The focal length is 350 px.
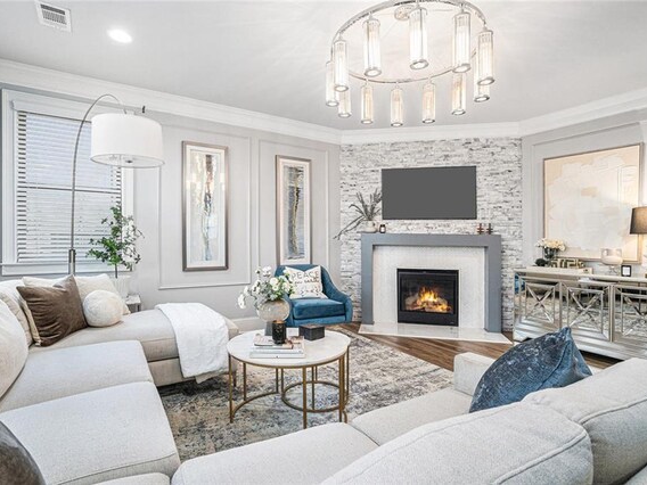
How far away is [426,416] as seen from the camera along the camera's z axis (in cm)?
138

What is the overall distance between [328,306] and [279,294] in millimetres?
1571

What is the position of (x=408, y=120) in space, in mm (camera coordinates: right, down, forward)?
(1099, -1601, 4574)

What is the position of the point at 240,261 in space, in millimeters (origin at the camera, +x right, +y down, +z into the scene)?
(-1045, 237, 4286)

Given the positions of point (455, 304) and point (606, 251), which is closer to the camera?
point (606, 251)

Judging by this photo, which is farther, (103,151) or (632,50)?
(632,50)

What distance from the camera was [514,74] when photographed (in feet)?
10.9

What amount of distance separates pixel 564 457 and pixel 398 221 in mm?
4490

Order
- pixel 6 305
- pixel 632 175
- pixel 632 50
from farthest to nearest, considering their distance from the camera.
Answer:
pixel 632 175, pixel 632 50, pixel 6 305

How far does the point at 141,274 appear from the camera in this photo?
143 inches

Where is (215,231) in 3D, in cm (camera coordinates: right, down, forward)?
(-131, -13, 411)

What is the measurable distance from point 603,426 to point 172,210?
3914 mm

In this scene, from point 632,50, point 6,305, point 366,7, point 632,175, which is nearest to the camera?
point 6,305

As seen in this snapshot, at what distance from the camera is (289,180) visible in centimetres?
469

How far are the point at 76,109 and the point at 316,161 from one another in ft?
9.27

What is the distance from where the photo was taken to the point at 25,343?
1858 mm

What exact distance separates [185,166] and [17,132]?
1489mm

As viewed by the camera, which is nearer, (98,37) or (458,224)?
(98,37)

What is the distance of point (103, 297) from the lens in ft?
8.27

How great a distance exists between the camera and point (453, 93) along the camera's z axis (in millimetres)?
2387

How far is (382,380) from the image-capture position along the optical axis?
2.88 m

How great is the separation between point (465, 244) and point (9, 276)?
497 cm

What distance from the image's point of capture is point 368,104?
2.51 meters
